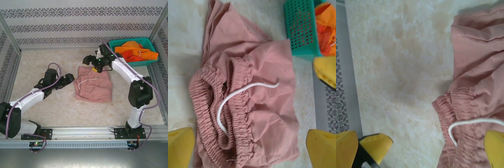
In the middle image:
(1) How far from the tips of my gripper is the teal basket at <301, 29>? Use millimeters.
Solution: Estimated at 430 millimeters.
